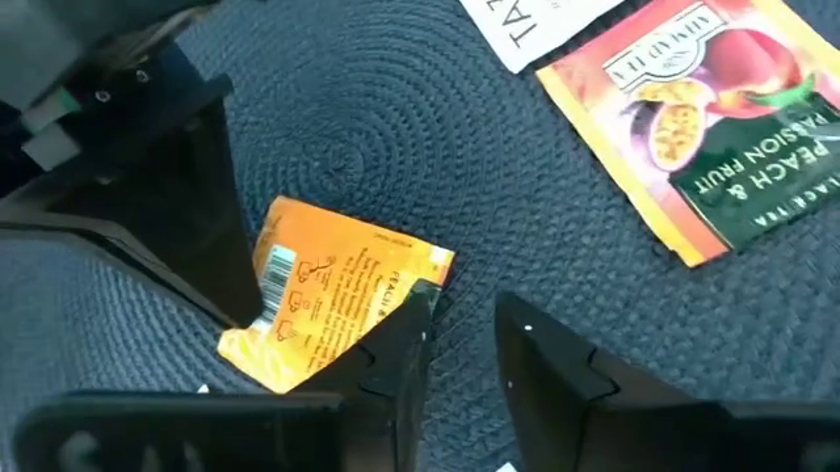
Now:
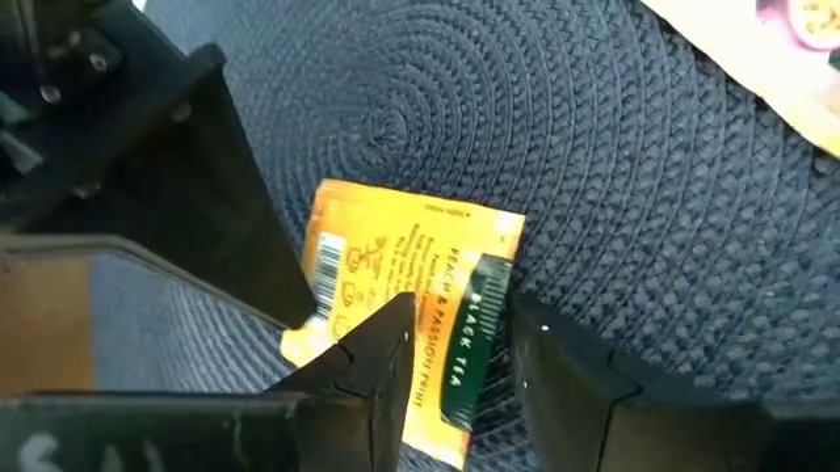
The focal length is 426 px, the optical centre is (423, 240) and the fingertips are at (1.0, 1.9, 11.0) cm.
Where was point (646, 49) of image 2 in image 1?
[558, 141]
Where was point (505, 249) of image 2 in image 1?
[437, 276]
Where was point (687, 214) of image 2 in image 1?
[573, 270]
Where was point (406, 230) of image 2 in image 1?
[355, 251]
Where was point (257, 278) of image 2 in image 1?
[221, 278]
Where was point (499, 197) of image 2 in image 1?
[437, 238]
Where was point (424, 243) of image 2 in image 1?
[370, 264]
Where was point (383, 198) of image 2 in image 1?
[336, 222]
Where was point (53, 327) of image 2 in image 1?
out of view
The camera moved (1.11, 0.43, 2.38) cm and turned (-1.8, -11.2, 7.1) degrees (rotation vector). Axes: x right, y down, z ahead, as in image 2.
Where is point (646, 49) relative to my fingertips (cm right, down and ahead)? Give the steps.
Match in image 1: (558, 141)
Lens distortion: small
Corrected for the turn = (558, 141) rotated by (1.8, 11.2, -7.1) degrees = (642, 95)
Parallax in y = 95 - 49 = 46 px
Pixels from centre = 95 - 240 = -145 px
Depth = (focal length * move down - pixels from centre * move ahead) / parallax = (426 * 0.43 - (-145) * 2.38) / 46 = (183.18 - (-345.1)) / 46 = 528.28 / 46 = 11.5 cm
Right of the camera = (x - centre x) * depth / focal length = (646 - 423) * 11.5 / 426 = 6.0 cm
Down from the camera = (y - centre y) * depth / focal length = (49 - 240) * 11.5 / 426 = -5.2 cm
Offset = (right, down, depth) - fingertips = (6.0, -5.2, 11.5) - (1.0, 1.9, 11.0) = (5.0, -7.1, 0.5) cm
Between the fingers? no
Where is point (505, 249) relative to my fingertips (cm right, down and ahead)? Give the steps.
Match in image 1: (437, 276)
Lens distortion: small
Corrected for the turn = (437, 276) rotated by (1.8, 11.2, -7.1) degrees = (525, 256)
Parallax in x = 525 - 505 = 20 px
Pixels from centre = 525 - 423 = 102 px
Depth = (focal length * move right - pixels from centre * move ahead) / parallax = (426 * 1.11 - 102 * 2.38) / 20 = (472.86 - 242.76) / 20 = 230.1 / 20 = 11.5 cm
Right of the camera = (x - centre x) * depth / focal length = (505 - 423) * 11.5 / 426 = 2.2 cm
Down from the camera = (y - centre y) * depth / focal length = (249 - 240) * 11.5 / 426 = 0.2 cm
Offset = (right, down, depth) - fingertips = (2.2, 0.2, 11.5) - (1.0, 1.9, 11.0) = (1.2, -1.7, 0.5) cm
Between the fingers? maybe
